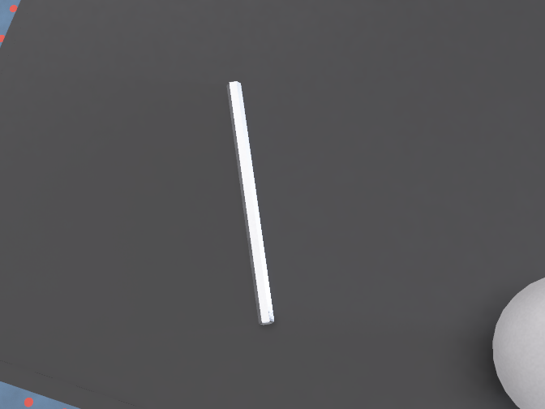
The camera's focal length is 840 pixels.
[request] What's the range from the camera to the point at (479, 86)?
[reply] about 0.259 meters
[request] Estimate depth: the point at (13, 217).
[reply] about 0.262 meters
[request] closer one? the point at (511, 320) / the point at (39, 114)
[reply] the point at (511, 320)
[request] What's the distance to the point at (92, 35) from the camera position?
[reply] about 0.277 meters
